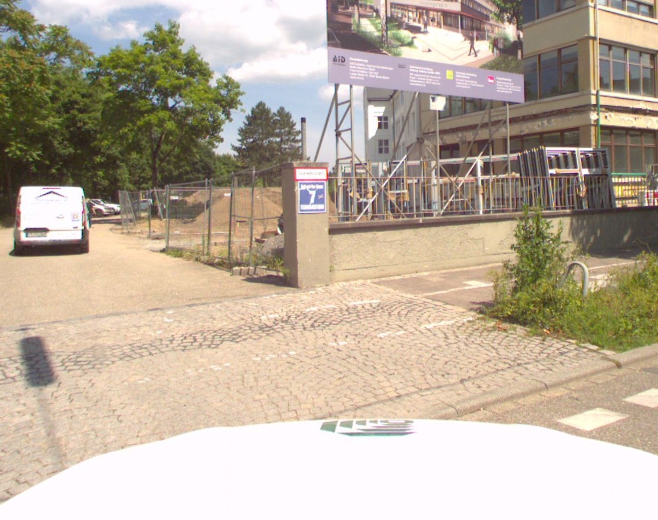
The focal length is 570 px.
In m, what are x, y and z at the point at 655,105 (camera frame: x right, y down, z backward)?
(17.38, -8.09, -28.69)

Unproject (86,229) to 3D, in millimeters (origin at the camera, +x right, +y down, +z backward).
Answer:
(-6981, -905, -17025)

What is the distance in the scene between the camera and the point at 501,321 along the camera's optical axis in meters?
6.81

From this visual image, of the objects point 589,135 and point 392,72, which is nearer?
point 392,72

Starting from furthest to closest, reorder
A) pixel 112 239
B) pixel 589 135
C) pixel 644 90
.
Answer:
pixel 644 90 > pixel 589 135 > pixel 112 239

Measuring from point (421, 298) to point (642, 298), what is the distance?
2.81m

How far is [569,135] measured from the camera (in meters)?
34.1

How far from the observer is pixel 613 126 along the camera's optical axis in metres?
26.1

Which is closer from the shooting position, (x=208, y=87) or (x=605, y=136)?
(x=605, y=136)

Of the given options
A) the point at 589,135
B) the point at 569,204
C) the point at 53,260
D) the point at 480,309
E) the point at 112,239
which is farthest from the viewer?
the point at 589,135

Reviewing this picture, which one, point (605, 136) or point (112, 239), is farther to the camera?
point (605, 136)

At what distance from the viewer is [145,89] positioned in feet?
125

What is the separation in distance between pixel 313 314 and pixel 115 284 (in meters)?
4.67

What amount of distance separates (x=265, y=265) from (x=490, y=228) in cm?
452

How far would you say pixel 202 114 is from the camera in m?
31.8

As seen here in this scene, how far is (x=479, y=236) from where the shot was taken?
11.1m

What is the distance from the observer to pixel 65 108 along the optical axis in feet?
135

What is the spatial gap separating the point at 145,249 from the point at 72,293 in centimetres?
957

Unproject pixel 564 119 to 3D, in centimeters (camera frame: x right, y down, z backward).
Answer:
(1193, -702, -2768)

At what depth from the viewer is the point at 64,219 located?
53.9 ft

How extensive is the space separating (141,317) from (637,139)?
34.4m

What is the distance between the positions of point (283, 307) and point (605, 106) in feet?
82.1

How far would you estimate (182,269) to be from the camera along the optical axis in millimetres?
12359
